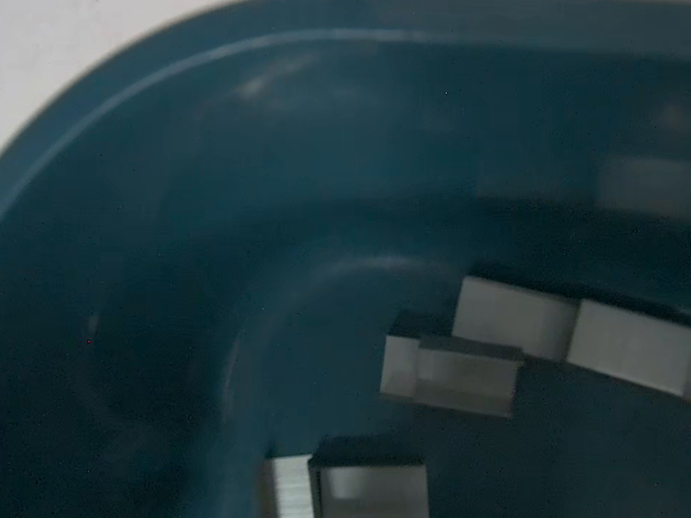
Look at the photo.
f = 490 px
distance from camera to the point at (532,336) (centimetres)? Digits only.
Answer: 9.8
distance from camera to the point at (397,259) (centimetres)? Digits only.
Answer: 10.6
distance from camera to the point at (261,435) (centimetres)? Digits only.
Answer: 10.9
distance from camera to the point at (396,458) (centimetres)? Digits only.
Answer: 10.3
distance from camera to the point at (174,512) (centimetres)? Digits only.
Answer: 10.3
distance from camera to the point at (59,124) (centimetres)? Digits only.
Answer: 5.6
